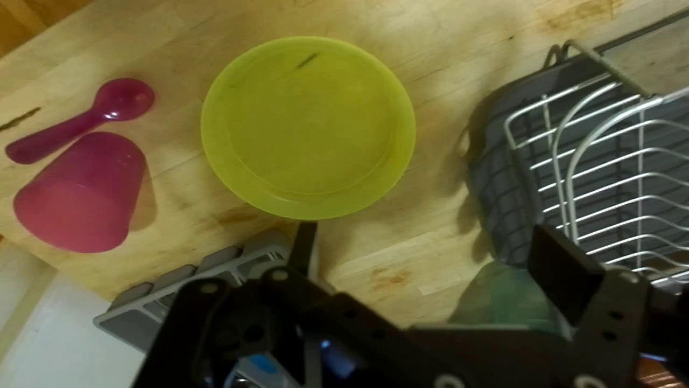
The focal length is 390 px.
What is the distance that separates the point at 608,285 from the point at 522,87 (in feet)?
0.79

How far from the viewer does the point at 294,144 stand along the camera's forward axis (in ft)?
1.21

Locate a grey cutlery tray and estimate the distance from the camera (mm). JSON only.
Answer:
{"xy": [135, 323], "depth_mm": 472}

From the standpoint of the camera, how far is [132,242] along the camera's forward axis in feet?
1.44

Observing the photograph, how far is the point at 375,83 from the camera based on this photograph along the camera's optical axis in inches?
13.09

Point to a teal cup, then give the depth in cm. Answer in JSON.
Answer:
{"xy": [517, 302], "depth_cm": 42.2}

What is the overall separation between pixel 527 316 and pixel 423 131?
0.709 feet

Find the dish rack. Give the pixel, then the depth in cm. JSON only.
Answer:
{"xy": [613, 184], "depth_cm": 36.5}

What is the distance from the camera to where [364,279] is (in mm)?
509

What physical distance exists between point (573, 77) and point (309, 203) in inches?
10.06

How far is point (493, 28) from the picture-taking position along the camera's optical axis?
0.31 meters

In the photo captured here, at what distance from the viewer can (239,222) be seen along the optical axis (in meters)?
0.43

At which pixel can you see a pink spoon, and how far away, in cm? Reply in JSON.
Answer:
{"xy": [121, 99], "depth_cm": 30.9}

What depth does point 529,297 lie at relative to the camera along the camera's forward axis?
408mm

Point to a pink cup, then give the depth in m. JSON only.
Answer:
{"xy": [83, 194], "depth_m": 0.286}

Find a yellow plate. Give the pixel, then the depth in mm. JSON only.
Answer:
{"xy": [309, 126], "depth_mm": 357}

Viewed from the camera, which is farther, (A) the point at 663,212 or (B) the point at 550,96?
(A) the point at 663,212

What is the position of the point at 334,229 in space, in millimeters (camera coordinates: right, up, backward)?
(-15, -38, -446)

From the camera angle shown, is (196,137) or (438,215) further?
(438,215)

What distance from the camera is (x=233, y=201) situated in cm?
40.8

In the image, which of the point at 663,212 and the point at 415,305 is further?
the point at 415,305

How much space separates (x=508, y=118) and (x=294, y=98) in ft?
0.57

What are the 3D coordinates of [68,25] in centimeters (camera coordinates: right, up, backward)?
(-20.2, 12.4, -28.6)
